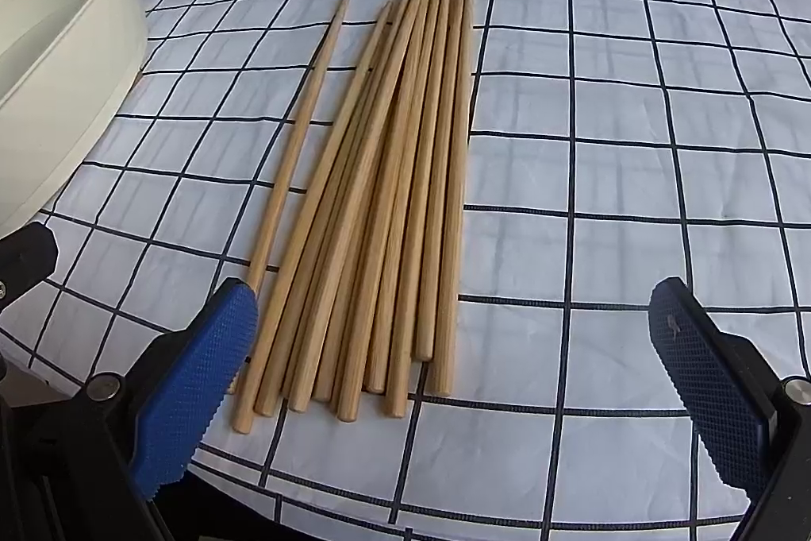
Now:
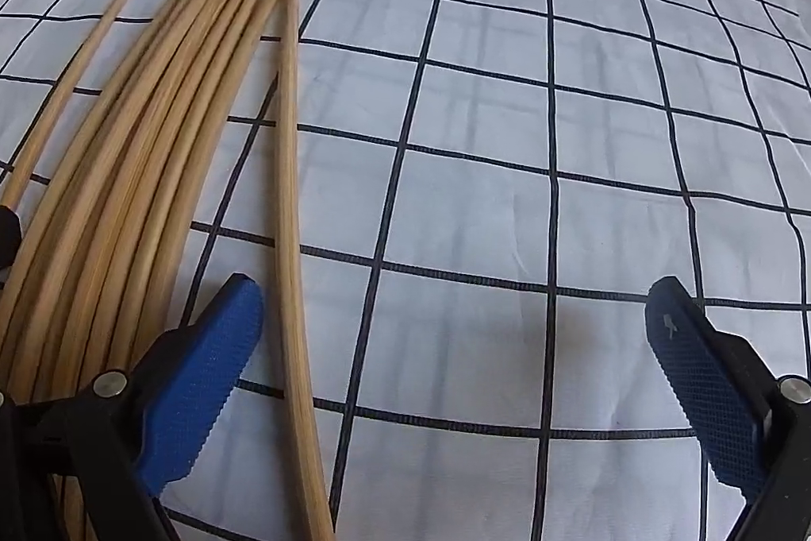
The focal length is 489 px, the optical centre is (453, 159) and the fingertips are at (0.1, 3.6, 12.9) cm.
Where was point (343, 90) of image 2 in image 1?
[527, 53]
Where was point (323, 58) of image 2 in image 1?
[508, 35]
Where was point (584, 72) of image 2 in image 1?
[673, 30]
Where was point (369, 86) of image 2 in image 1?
[543, 50]
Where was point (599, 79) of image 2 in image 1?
[683, 34]
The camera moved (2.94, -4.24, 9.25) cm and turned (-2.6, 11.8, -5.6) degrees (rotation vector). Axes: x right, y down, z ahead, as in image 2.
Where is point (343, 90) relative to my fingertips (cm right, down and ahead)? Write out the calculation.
Same point in image 1: (527, 53)
Lens distortion: too large to triangulate
Estimated depth ≈ 15.6 cm
Right of the camera = (x - centre x) * depth / focal length = (343 - 453) * 15.6 / 489 = -3.5 cm
Down from the camera = (y - centre y) * depth / focal length = (90 - 159) * 15.6 / 489 = -2.2 cm
Offset = (right, down, depth) - fingertips = (-3.5, -2.2, 15.6) - (0.1, 3.6, 12.9) = (-3.6, -5.8, 2.7) cm
If I closed now, would that point be between the fingertips? no
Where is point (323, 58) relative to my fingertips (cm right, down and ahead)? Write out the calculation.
Same point in image 1: (508, 35)
Lens distortion: too large to triangulate
Estimated depth ≈ 16.4 cm
Right of the camera ≈ -4.5 cm
Down from the camera ≈ -3.5 cm
Offset = (right, down, depth) - fingertips = (-4.5, -3.5, 16.4) - (0.1, 3.6, 12.9) = (-4.6, -7.1, 3.5) cm
If I closed now, would that point be between the fingertips? no
